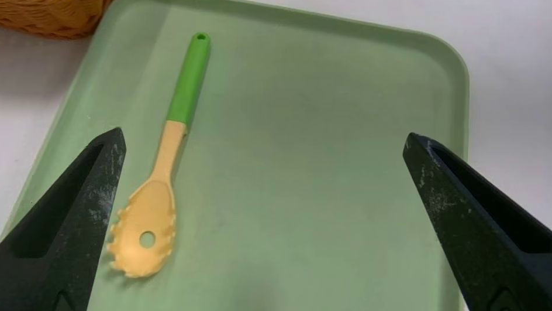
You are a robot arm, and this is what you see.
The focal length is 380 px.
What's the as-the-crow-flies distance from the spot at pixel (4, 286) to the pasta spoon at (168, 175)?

16.6 centimeters or so.

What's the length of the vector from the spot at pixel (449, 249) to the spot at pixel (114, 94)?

I get 23.3 centimeters.

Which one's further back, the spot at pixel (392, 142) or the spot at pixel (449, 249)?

The spot at pixel (392, 142) is deeper.

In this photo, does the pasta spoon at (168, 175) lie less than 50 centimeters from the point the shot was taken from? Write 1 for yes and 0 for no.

1

